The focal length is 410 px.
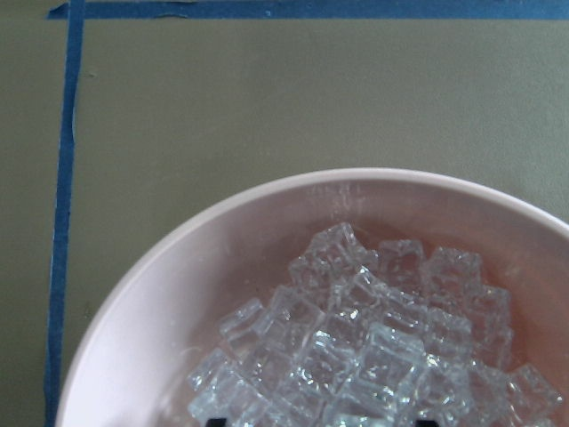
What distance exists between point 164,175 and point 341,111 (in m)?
0.104

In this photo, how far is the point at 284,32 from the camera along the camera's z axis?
0.221 m

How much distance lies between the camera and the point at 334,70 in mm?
218

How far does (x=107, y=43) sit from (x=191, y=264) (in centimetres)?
15.8

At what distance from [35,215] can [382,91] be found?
0.210 metres

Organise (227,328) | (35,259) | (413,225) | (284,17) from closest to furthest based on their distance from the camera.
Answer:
(413,225) → (227,328) → (284,17) → (35,259)

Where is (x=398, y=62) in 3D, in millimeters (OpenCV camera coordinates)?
(59, -78, 213)

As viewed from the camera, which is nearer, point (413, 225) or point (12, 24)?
point (413, 225)

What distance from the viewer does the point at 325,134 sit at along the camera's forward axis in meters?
0.218

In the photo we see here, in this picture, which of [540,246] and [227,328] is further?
[227,328]

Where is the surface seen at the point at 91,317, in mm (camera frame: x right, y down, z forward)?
(-112, 61, 237)

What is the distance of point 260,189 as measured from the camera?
12.2 cm

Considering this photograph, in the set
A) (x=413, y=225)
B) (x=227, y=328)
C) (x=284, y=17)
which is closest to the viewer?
(x=413, y=225)

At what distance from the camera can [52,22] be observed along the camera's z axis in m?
0.239

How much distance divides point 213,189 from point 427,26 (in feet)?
0.461

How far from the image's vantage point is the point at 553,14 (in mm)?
204

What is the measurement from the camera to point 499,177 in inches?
8.15

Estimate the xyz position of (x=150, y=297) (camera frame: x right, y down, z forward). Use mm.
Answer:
(-48, 30, 147)

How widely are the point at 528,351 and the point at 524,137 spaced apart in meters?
0.103

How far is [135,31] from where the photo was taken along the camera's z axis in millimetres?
232

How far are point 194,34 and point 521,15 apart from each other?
0.559ft

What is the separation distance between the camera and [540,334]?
0.553ft

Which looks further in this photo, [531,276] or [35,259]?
[35,259]
